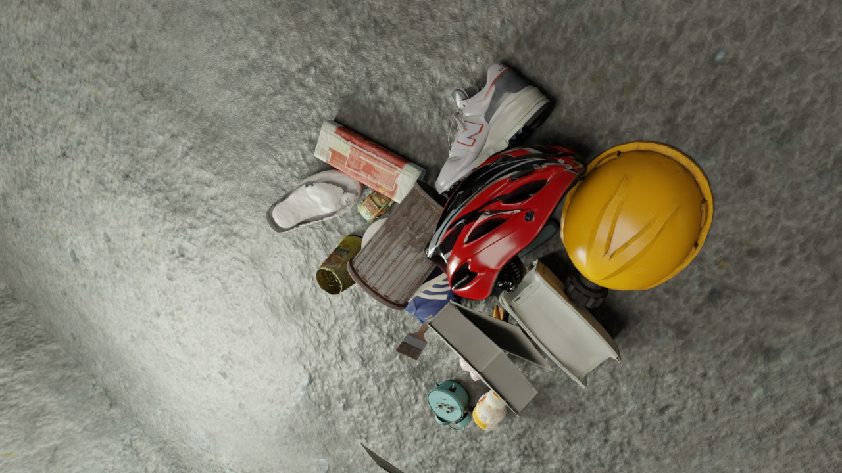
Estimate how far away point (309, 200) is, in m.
1.191
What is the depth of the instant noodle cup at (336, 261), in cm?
125.3
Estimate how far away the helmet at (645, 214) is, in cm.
86.6
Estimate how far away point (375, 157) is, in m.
1.099
